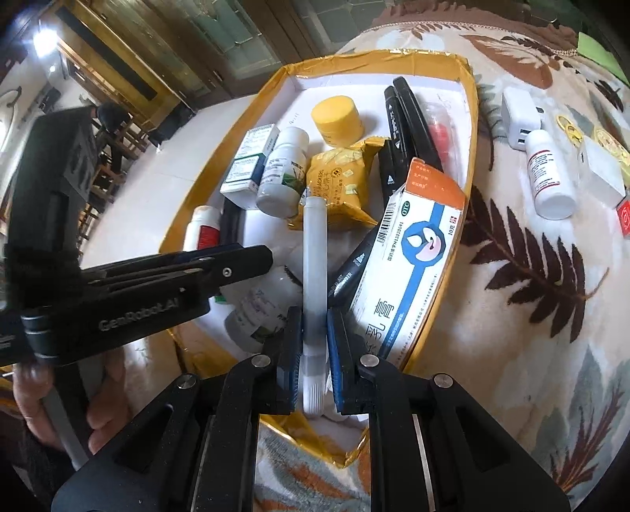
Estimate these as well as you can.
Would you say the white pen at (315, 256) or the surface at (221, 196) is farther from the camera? The surface at (221, 196)
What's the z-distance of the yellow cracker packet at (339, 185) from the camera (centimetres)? 14.8 centimetres
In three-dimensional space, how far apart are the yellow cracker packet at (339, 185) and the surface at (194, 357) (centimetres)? 15.0 centimetres
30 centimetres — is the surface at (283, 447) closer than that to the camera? Yes
